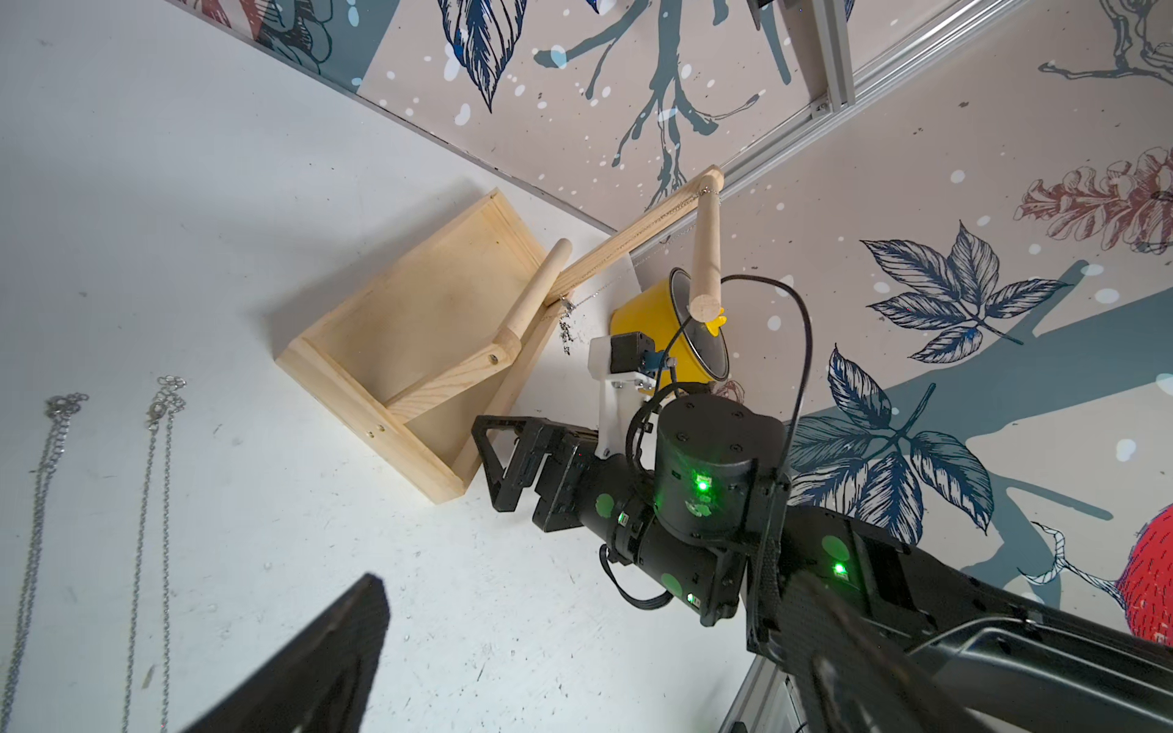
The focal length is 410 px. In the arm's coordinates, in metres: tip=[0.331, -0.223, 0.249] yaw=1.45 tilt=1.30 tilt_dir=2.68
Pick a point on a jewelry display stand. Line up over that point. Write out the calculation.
Jewelry display stand: pixel (405, 329)
Spot straight below the gripper: (242, 656)
Gap right in the image ≈ 0.022 m
Gap up in the image ≈ 0.224 m
Image right, in the arm's axes = (cos(yaw), sin(yaw)) = (cos(1.45), sin(1.45)) = (0.121, 0.993)
Image up, in the arm's axes = (-sin(yaw), cos(yaw)) = (-0.993, 0.121)
Move = gap right × image right + gap up × image up = 0.022 × (0.121, 0.993) + 0.224 × (-0.993, 0.121) = (-0.220, 0.049) m
Target = tip + move = (0.331, -0.223) + (-0.220, 0.049) = (0.111, -0.174) m
Distance to move = √((-0.220)² + 0.049²) = 0.225 m
Already lined up (within 0.02 m)? 0.225 ≥ 0.02, so no
